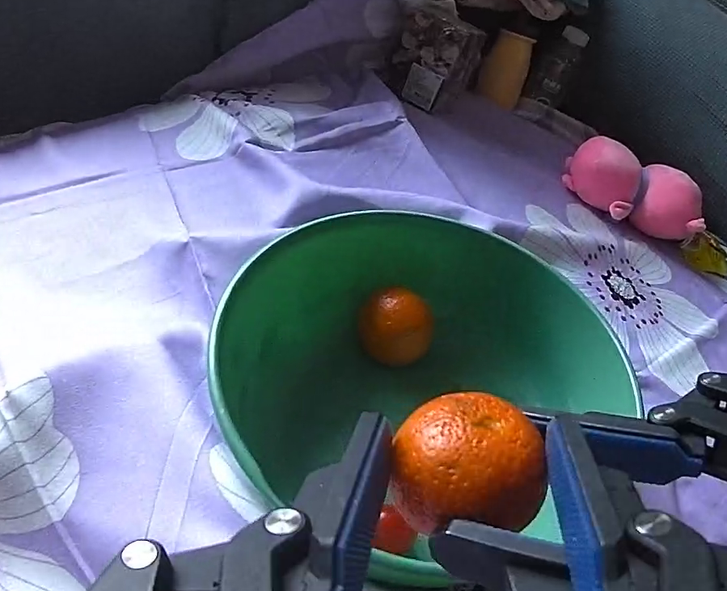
Input: Which has the larger depth value, the green bowl at pixel (281, 334) or point (434, 520)?
Output: The green bowl at pixel (281, 334)
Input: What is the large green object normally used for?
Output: It is normally used for holding food or other items.
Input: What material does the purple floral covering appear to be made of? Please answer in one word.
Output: Fabric
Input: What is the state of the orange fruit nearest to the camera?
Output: Whole, unpeeled and held by the gripper
